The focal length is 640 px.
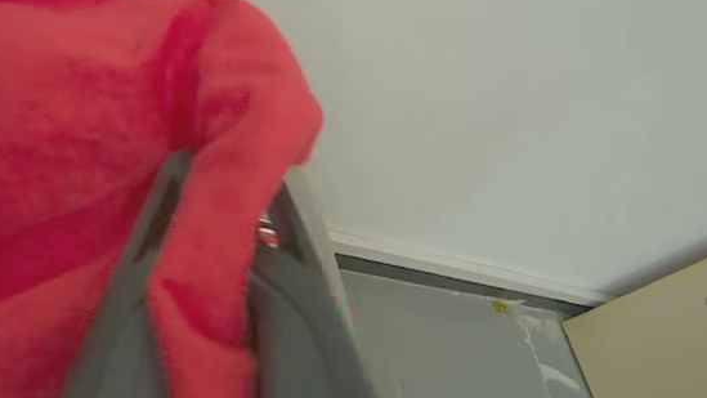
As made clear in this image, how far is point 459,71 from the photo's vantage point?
0.509m

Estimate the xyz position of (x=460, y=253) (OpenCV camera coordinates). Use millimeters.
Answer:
(114, 57, 729)

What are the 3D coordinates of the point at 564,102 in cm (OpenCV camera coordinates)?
(17.3, -8.2, 56.0)

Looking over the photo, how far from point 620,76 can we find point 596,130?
64 mm

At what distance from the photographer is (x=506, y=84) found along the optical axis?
20.93 inches

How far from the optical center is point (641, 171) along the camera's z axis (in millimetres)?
662

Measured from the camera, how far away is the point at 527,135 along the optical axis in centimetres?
58.8

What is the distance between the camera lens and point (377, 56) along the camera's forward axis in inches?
18.86

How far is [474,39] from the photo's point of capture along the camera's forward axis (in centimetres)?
48.5

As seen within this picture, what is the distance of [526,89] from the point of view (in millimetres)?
541

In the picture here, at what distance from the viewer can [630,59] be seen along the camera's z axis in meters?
0.533

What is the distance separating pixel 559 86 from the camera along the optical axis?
1.790ft

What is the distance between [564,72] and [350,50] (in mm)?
178

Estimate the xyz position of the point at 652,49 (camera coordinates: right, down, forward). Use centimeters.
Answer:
(23.0, -11.8, 53.0)

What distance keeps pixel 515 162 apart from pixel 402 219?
0.397 feet
